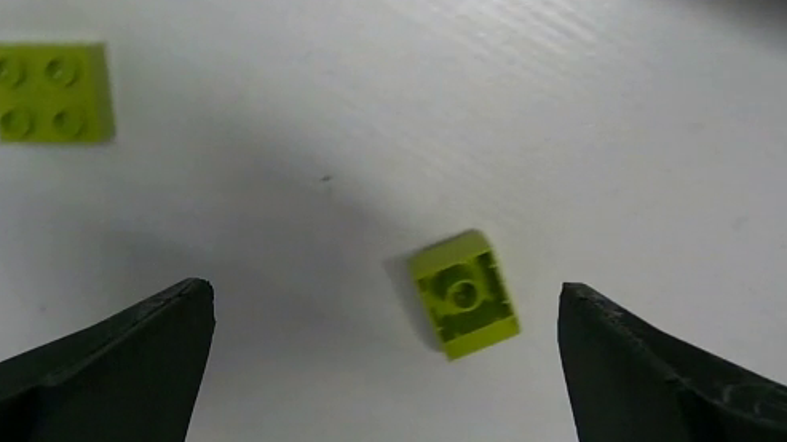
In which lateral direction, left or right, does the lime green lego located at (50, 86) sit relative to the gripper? left
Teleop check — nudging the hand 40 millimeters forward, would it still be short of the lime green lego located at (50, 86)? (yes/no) yes
